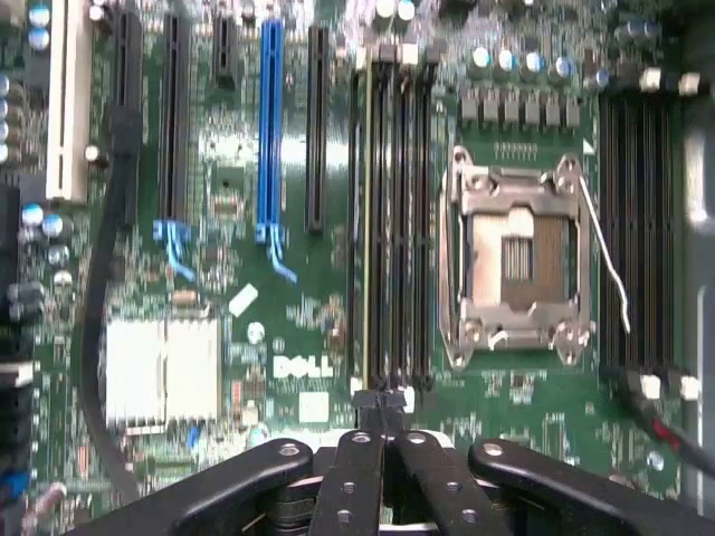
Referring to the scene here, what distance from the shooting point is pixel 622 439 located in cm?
21.5

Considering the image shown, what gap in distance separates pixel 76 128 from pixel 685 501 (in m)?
0.331

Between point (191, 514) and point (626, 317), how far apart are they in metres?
0.188

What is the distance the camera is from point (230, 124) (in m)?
0.194

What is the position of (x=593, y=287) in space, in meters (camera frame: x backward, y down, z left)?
(-0.212, 0.007, -0.115)

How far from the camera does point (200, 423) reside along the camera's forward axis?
0.186m

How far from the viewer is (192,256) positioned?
7.52 inches

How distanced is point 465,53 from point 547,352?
0.149 meters

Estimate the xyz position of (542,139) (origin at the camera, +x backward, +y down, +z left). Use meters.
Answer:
(-0.212, -0.065, -0.090)

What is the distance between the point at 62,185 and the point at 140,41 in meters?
0.072

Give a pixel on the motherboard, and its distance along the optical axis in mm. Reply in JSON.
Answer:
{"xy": [289, 323], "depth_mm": 196}

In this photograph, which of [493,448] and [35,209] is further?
[35,209]

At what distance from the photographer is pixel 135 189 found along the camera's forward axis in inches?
7.37

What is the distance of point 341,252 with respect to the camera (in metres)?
0.199

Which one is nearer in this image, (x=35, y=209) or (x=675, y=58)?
(x=35, y=209)

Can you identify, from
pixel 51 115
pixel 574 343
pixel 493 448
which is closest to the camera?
pixel 493 448

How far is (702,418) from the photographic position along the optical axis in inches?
8.37

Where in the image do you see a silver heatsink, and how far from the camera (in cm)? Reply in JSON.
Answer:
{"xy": [162, 373], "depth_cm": 17.8}

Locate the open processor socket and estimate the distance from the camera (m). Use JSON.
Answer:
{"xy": [515, 259], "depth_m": 0.207}

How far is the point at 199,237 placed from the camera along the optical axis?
0.192 m
